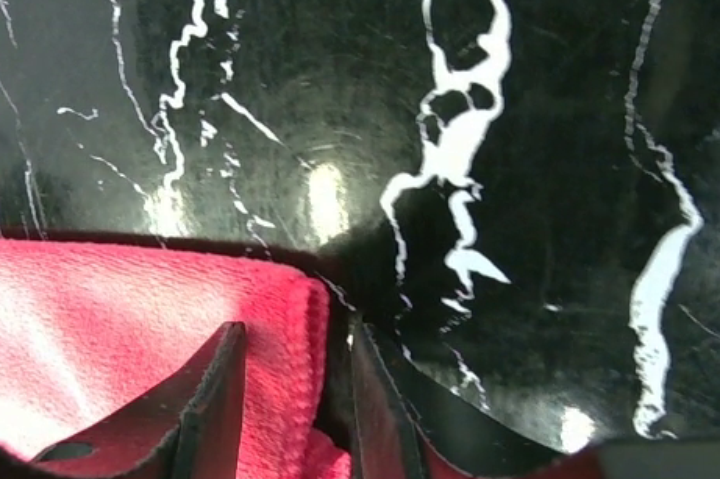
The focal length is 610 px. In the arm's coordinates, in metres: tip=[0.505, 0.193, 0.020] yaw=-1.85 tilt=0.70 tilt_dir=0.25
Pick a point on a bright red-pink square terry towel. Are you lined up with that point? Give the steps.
Bright red-pink square terry towel: at (11, 342)
Where the gripper would land if lowered vertically: (297, 339)
Gap right in the picture: about -0.091 m
Gap up in the picture: about -0.014 m
Picture right, in the arm's axes = (cos(yaw), sin(yaw)) = (cos(-1.85), sin(-1.85)) = (-0.276, -0.961)
Picture up, in the arm's axes = (-sin(yaw), cos(yaw)) = (0.961, -0.276)
Move = gap right * picture right + gap up * picture up = -0.091 * (-0.276, -0.961) + (-0.014) * (0.961, -0.276) = (0.012, 0.091) m
Goal = tip + move = (0.505, 0.193) + (0.012, 0.091) = (0.517, 0.284) m
Distance to move = sqrt(0.012^2 + 0.091^2) = 0.092 m
Lined up (within 0.02 m)? 0.092 >= 0.02, so no
